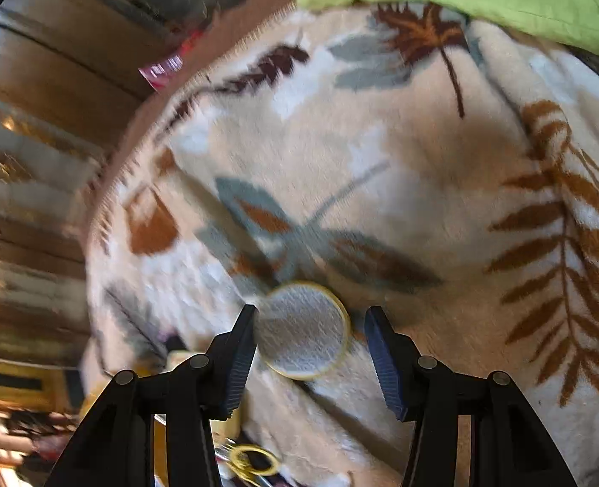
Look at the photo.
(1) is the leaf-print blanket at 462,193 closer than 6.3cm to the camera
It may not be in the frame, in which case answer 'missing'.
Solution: No
